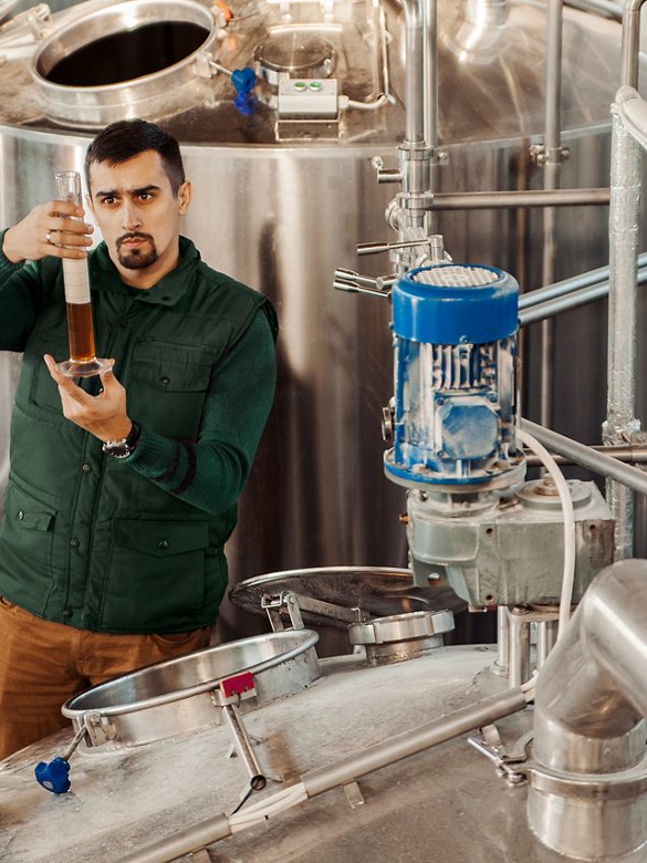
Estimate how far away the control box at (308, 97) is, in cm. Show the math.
Opposite edges: (276, 100), (339, 100)
Physical size: about 13.9 cm
Apparent size = 339 - 276 = 63 px
Focal length: about 1580 px
Distance from the camera = focal length * physical size / apparent size = 1580 * 13.9 / 63 = 348.6 cm
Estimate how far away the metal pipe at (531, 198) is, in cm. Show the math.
Opposite edges: (432, 202), (610, 196)
Physical size: about 36.0 cm
Apparent size = sqrt((610 - 432)^2 + (202 - 196)^2) = 178 px
Distance from the camera = focal length * physical size / apparent size = 1580 * 36.0 / 178 = 319.6 cm
